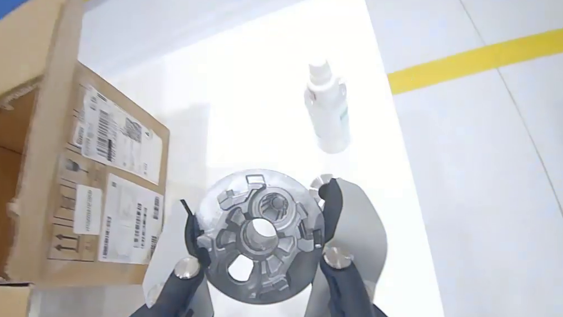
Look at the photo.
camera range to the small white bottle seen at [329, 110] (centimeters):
24.7
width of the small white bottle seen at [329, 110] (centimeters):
3.9
